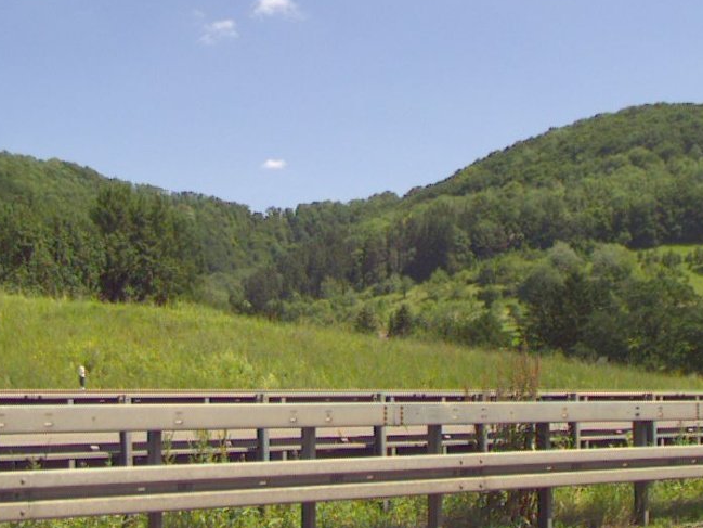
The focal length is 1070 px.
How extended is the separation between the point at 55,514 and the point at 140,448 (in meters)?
0.84

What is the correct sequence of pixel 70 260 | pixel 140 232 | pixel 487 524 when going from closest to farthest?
pixel 487 524, pixel 70 260, pixel 140 232

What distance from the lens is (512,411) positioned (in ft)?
31.5

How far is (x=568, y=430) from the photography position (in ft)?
38.5

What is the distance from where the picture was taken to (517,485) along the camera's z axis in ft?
32.8

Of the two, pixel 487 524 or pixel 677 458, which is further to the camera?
pixel 677 458

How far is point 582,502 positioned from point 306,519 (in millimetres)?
3474

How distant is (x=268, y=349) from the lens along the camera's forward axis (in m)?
35.7

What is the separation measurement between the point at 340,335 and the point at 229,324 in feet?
13.9

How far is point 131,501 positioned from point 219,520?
1024 millimetres

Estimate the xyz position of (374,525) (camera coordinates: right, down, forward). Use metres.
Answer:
(0.18, 2.11, 8.95)

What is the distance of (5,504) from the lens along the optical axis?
6.40 m

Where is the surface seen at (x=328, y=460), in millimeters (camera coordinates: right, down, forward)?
(-184, 1434, 8081)

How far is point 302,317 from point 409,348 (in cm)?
409

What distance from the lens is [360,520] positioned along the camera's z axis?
9048 millimetres

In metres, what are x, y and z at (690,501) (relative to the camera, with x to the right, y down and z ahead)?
(3.45, 2.37, 11.44)

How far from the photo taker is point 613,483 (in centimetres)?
1088

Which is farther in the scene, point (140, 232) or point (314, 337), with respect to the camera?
point (140, 232)

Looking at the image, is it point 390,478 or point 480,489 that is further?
point 480,489

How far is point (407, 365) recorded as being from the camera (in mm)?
37571

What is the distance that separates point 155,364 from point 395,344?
36.0ft

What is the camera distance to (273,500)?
9293 mm

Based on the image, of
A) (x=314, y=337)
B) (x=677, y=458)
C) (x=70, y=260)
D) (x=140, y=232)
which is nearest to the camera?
(x=677, y=458)
